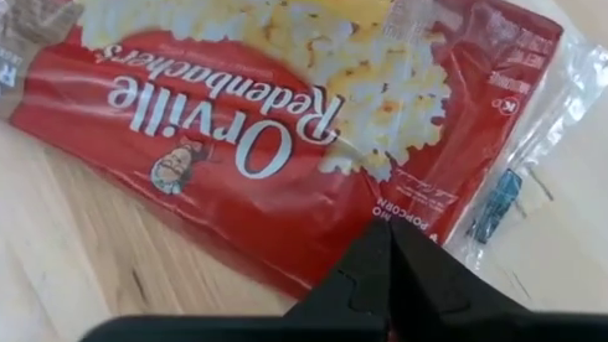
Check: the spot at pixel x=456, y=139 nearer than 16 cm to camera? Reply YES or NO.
YES
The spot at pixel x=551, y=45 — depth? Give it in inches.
4.4 in
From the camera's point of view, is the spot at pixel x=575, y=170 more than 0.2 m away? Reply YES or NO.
NO
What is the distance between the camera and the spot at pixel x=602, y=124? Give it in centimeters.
11.8 cm
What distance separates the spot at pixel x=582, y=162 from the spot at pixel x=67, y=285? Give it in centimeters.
16.1 cm
